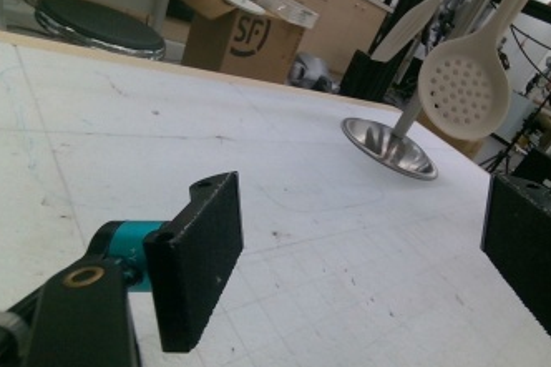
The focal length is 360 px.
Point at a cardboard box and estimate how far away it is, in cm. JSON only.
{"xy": [241, 44], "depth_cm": 171.4}
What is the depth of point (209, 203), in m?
0.08
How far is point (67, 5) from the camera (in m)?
0.99
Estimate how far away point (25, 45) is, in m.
0.30
